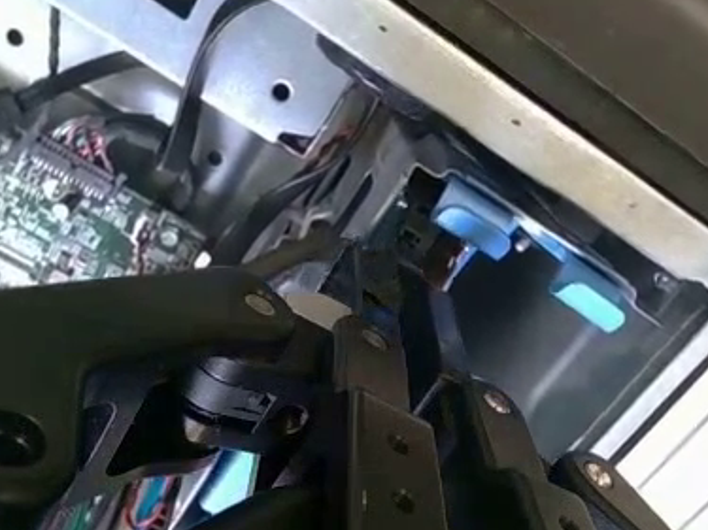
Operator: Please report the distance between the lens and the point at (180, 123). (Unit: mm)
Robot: 201
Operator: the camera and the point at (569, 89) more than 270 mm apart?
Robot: No.
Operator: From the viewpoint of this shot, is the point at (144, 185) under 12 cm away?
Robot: No.
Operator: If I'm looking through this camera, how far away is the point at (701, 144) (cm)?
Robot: 13.4
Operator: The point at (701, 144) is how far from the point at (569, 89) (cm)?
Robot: 2.6
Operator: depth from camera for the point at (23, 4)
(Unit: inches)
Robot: 10.9
